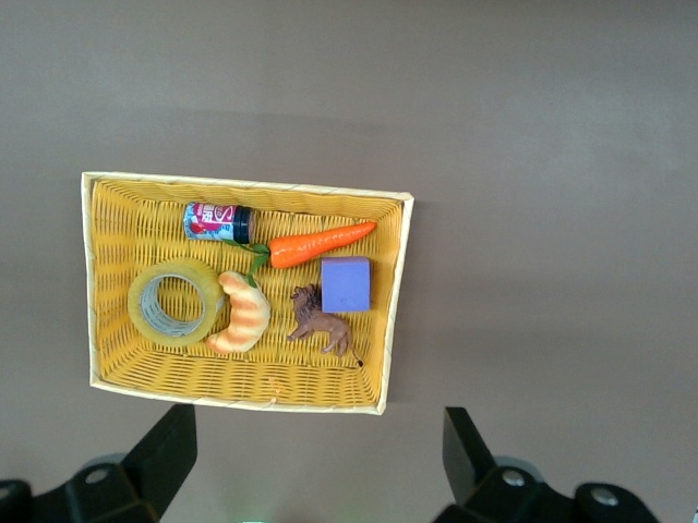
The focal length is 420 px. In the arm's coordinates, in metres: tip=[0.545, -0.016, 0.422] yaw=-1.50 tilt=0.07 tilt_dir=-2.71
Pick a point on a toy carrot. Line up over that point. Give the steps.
Toy carrot: at (287, 251)
Spot straight below the gripper: (332, 251)
Offset right in the image ~ -0.057 m
Offset up in the image ~ 0.006 m
Image right, in the arm's axes = (cos(yaw), sin(yaw)) = (cos(-1.50), sin(-1.50)) = (0.071, -0.997)
Image up, in the arm's axes = (-sin(yaw), cos(yaw)) = (0.997, 0.071)
Move = offset right * image right + offset up * image up = -0.057 * (0.071, -0.997) + 0.006 * (0.997, 0.071) = (0.002, 0.057) m
Target = tip + move = (0.545, -0.016) + (0.002, 0.057) = (0.547, 0.041) m
Distance to move = sqrt(0.002**2 + 0.057**2) = 0.057 m
Already lined up (within 0.02 m)? 0.057 >= 0.02, so no
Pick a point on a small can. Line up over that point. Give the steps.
Small can: at (207, 220)
Spot straight below the gripper: (332, 251)
Offset right in the image ~ -0.151 m
Offset up in the image ~ 0.048 m
Image right, in the arm's axes = (cos(yaw), sin(yaw)) = (cos(-1.50), sin(-1.50)) = (0.071, -0.997)
Image up, in the arm's axes = (-sin(yaw), cos(yaw)) = (0.997, 0.071)
Move = offset right * image right + offset up * image up = -0.151 * (0.071, -0.997) + 0.048 * (0.997, 0.071) = (0.037, 0.154) m
Target = tip + move = (0.545, -0.016) + (0.037, 0.154) = (0.582, 0.138) m
Distance to move = sqrt(0.037**2 + 0.154**2) = 0.158 m
Already lined up (within 0.02 m)? 0.158 >= 0.02, so no
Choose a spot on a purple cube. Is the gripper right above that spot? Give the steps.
Purple cube: at (345, 275)
Spot straight below the gripper: (332, 251)
Offset right in the image ~ 0.015 m
Offset up in the image ~ -0.022 m
Image right, in the arm's axes = (cos(yaw), sin(yaw)) = (cos(-1.50), sin(-1.50)) = (0.071, -0.997)
Image up, in the arm's axes = (-sin(yaw), cos(yaw)) = (0.997, 0.071)
Move = offset right * image right + offset up * image up = 0.015 * (0.071, -0.997) + (-0.022) * (0.997, 0.071) = (-0.021, -0.017) m
Target = tip + move = (0.545, -0.016) + (-0.021, -0.017) = (0.524, -0.033) m
Distance to move = sqrt((-0.021)**2 + (-0.017)**2) = 0.027 m
Lined up (within 0.02 m)? 0.027 >= 0.02, so no
